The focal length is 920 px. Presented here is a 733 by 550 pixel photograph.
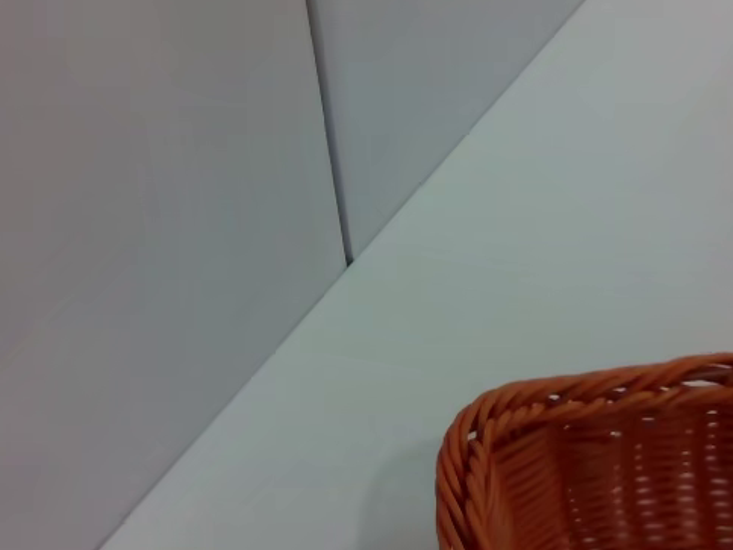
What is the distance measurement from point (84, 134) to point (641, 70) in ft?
1.180

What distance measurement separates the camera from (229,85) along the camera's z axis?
1.077 feet

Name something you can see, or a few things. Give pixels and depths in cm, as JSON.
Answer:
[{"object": "orange basket", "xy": [627, 523], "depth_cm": 35.4}, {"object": "table", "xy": [521, 259], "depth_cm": 45.8}]

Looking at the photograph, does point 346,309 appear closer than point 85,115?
No

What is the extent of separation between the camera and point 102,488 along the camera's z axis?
0.354m

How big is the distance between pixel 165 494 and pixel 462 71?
0.252 metres

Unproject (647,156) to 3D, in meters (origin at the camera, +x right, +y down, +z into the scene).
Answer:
(0.145, -0.061, 0.494)

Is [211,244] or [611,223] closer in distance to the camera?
[211,244]

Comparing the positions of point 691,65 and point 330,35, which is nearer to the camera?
point 330,35

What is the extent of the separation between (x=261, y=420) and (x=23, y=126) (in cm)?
19.2

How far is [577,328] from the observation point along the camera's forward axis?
0.430 meters

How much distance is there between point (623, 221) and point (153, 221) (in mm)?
249

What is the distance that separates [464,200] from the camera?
0.485 metres

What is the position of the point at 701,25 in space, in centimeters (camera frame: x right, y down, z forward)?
(19.4, -14.5, 55.9)

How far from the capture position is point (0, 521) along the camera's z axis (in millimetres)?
311

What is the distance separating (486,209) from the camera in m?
0.481

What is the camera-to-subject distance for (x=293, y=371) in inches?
16.75

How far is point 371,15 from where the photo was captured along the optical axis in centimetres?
38.6
